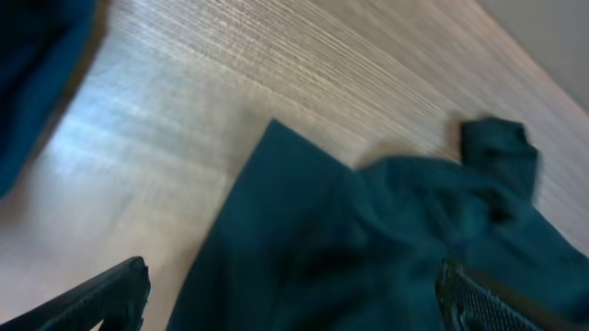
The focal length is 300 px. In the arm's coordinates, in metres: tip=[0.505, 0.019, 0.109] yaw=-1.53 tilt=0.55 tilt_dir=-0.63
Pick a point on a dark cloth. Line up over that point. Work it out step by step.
Dark cloth: at (329, 242)
Spot straight below the gripper: (231, 208)
Error right in the picture ≈ 0.077 m
Error up in the picture ≈ -0.031 m
Picture right, in the arm's axes = (cos(yaw), sin(yaw)) = (cos(-1.53), sin(-1.53)) = (0.041, -0.999)
Picture up, in the arm's axes = (-sin(yaw), cos(yaw)) = (0.999, 0.041)
Move = error right × picture right + error up × picture up = 0.077 × (0.041, -0.999) + (-0.031) × (0.999, 0.041) = (-0.028, -0.078) m
Goal = tip + move = (0.505, 0.019) + (-0.028, -0.078) = (0.477, -0.059) m
Length of the move = √((-0.028)² + (-0.078)²) = 0.083 m
Lined up already (within 0.02 m)? 0.083 ≥ 0.02, so no
